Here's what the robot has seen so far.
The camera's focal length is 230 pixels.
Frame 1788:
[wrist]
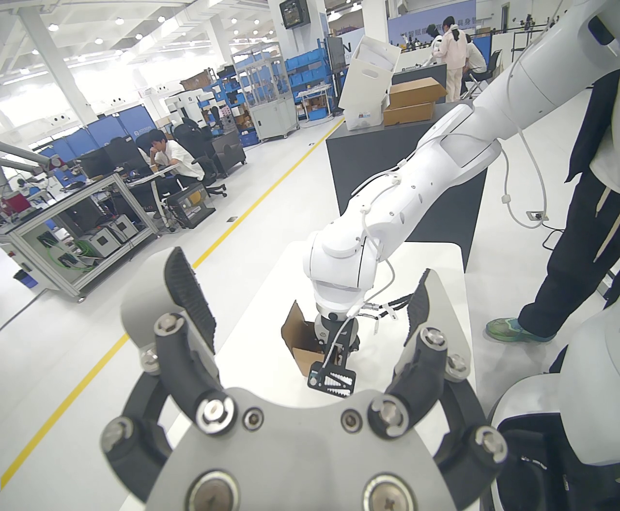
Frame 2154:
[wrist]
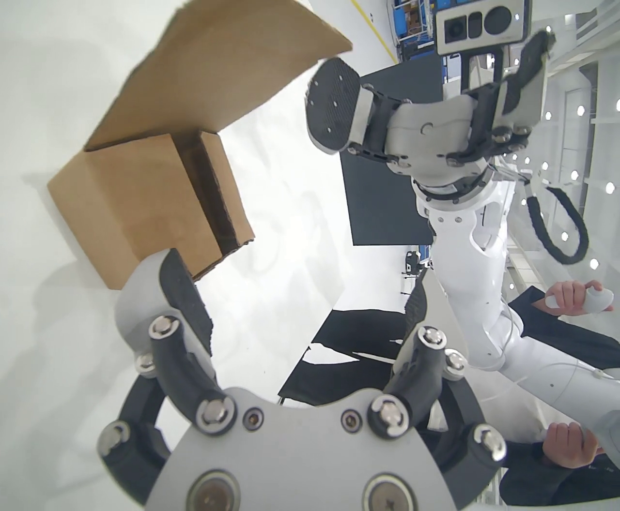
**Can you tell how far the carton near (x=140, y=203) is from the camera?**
About 0.12 metres.

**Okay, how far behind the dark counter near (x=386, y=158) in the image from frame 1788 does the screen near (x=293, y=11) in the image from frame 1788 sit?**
About 4.45 metres.

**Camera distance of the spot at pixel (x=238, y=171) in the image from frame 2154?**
About 0.28 metres.

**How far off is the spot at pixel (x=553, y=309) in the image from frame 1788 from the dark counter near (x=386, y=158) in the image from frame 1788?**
About 0.92 metres.

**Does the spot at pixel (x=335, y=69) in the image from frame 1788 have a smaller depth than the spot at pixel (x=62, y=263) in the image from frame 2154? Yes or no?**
No.

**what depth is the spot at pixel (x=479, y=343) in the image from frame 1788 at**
About 1.10 metres.

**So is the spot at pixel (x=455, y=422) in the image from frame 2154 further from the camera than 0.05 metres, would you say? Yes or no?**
Yes.

